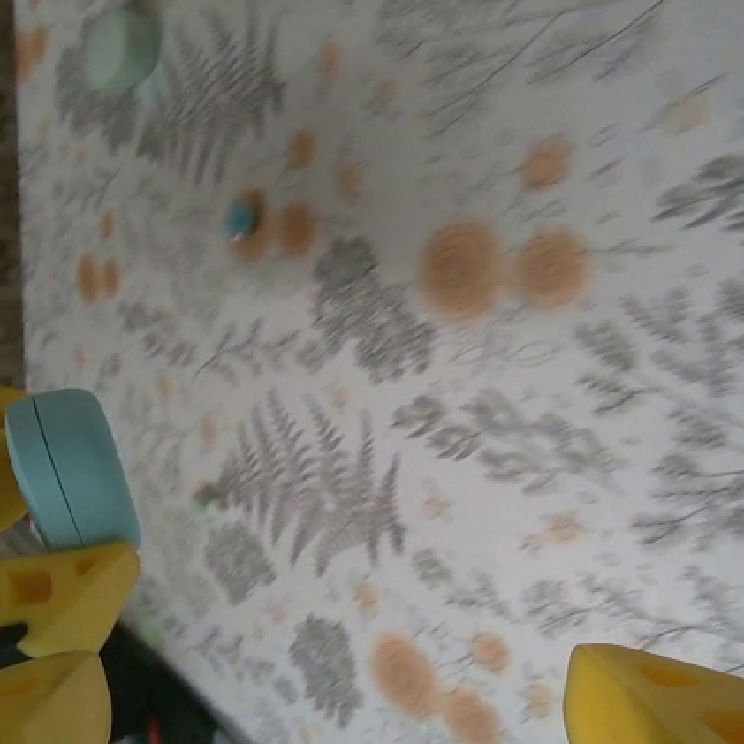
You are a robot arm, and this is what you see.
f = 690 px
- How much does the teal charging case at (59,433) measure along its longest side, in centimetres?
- It's about 4.4 cm long.
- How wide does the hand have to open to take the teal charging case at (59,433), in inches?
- 1.0 in wide.
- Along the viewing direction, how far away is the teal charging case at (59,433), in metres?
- It's 0.182 m away.
